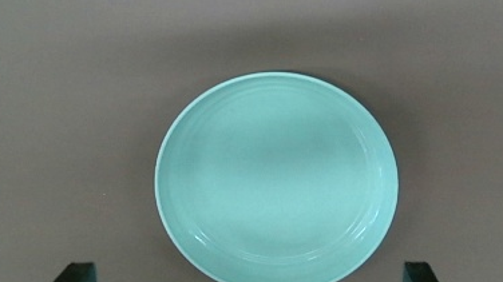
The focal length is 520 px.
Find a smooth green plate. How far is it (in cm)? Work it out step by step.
Location: (277, 175)
Endpoints: (155, 183), (396, 183)
Size in the image = 396 - 155 = 241 px
Physical size ~ 19.5 cm
Depth = focal length * physical size / size in the image = 520 * 19.5 / 241 = 42.1 cm
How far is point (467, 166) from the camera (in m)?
0.44
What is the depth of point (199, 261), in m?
0.44
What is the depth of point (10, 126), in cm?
43.6
